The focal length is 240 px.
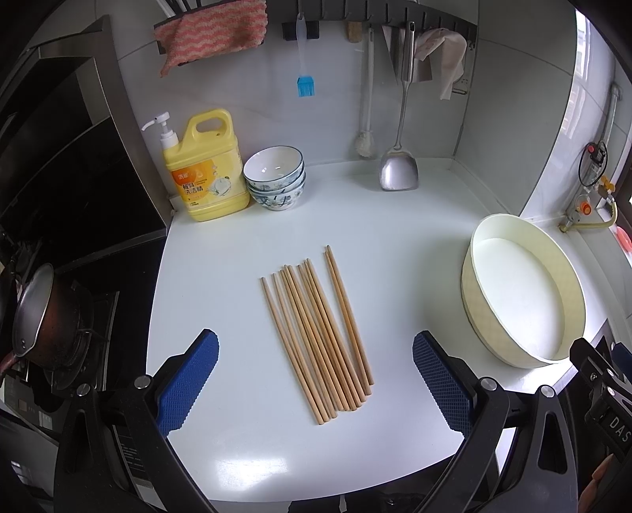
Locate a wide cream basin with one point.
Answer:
(525,300)

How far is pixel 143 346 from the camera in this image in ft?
1.029

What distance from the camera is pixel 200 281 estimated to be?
388 millimetres

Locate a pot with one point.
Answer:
(40, 316)

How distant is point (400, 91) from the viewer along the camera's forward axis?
1.315 ft

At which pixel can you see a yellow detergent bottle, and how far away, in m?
(207,170), 0.385 m

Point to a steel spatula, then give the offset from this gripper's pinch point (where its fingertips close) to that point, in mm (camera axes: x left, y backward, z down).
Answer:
(399, 158), offset (-176, -325, -257)

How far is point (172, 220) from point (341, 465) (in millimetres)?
580

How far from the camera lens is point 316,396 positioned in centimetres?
27.4

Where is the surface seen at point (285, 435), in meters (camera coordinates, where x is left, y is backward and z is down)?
(0.038, -0.244, 0.213)

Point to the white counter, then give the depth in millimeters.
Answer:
(237, 245), 435 millimeters

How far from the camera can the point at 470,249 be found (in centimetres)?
30.4

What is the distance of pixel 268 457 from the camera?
225 mm

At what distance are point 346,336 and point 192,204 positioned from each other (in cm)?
37.9

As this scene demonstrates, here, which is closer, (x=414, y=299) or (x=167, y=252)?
(x=414, y=299)

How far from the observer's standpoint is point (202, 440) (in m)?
0.233

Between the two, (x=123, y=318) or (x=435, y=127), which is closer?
(x=123, y=318)

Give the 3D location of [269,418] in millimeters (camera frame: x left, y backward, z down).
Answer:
(59, -258, 196)

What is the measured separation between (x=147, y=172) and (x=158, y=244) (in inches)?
6.31

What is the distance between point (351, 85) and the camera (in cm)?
38.5

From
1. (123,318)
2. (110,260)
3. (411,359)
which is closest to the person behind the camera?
(411,359)

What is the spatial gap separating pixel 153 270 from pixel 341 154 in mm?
480
